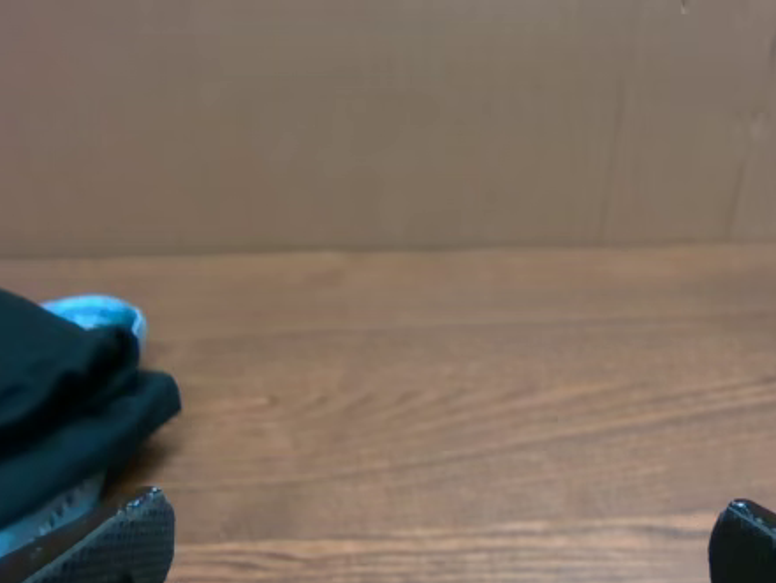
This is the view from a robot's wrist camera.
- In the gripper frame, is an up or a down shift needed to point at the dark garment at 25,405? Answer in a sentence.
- In the tool frame, the vertical direction toward the dark garment at 25,405 is down.
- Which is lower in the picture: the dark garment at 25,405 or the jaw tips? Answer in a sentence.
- In the picture, the jaw tips appear lower than the dark garment at 25,405.
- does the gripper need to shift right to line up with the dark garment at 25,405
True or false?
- false
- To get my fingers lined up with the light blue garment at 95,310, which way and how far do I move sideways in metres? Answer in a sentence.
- To line the gripper up with the light blue garment at 95,310, it needs to move 0.234 meters to the left.
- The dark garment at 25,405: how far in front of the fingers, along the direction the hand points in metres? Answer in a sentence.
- Measured along the approach axis, the fingertips are short of the dark garment at 25,405 by 0.138 meters.
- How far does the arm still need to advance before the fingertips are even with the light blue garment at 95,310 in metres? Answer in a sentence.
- Moving straight along its axis, the tool tip reaches the level of the light blue garment at 95,310 after 0.271 meters.
